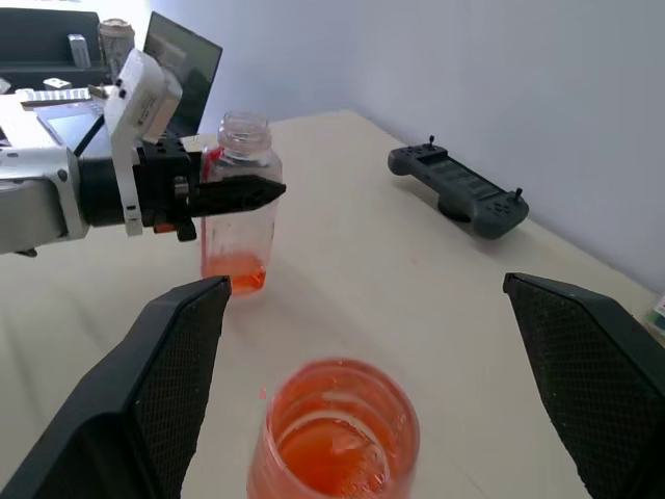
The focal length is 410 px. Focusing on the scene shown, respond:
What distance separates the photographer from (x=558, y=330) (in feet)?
0.265

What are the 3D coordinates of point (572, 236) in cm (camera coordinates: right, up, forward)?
(34.8, 2.0, 57.9)

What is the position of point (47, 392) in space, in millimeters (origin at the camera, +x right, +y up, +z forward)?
(-212, -107, 306)

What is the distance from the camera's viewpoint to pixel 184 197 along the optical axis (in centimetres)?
28.1

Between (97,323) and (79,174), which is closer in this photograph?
(79,174)

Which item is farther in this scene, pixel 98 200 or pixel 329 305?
pixel 329 305

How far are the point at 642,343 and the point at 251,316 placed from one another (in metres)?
0.351

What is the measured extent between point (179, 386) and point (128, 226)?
0.238 m

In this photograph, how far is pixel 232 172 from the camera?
28.9cm

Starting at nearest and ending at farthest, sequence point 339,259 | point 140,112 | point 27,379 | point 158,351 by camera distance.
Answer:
point 158,351
point 140,112
point 27,379
point 339,259

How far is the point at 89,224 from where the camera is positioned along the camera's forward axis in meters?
0.278

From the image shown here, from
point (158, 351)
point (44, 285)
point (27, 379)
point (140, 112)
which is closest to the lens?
point (158, 351)

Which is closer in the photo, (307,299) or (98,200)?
(98,200)

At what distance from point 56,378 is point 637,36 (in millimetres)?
673

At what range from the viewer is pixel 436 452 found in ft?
0.988

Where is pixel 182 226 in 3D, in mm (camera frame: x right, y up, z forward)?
(-105, 18, 296)

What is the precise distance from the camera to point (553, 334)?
82mm

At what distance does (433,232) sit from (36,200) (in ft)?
1.455

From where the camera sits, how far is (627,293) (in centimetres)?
50.6

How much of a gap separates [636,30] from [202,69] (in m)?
0.794

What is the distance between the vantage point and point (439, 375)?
0.365 metres

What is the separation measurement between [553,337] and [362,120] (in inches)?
31.31

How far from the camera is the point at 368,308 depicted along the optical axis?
0.420 m
